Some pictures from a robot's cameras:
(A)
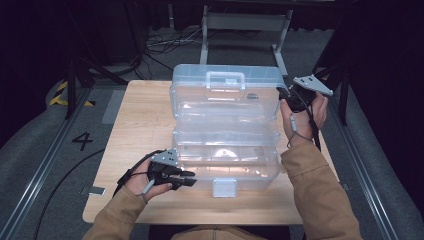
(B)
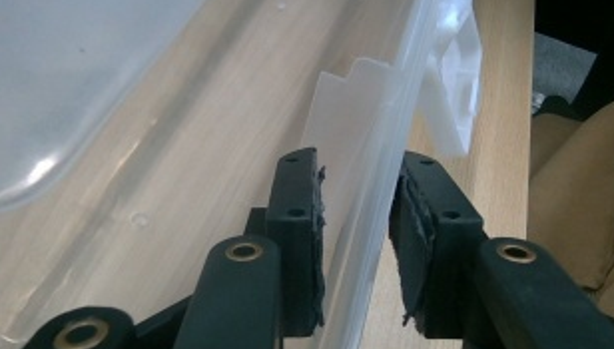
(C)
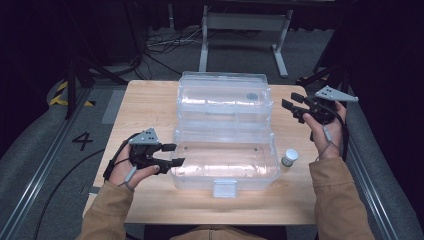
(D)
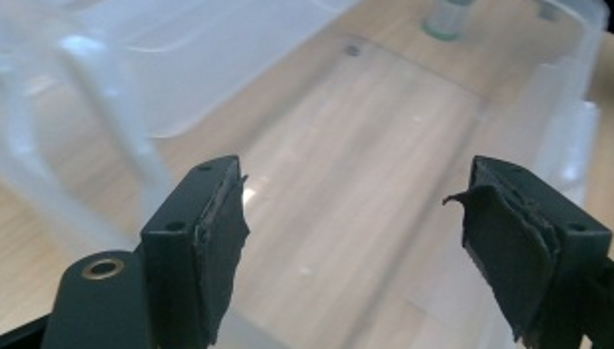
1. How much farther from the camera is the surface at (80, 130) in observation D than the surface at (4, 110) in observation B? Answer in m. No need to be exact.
0.08 metres
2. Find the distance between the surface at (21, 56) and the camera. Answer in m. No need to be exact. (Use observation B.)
0.21 metres
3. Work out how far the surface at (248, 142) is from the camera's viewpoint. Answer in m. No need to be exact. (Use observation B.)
0.21 metres
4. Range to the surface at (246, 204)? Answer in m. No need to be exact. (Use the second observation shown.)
0.19 metres
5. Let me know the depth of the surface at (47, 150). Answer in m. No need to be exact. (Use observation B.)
0.19 metres
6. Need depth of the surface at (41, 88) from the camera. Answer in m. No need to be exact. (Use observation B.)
0.20 metres
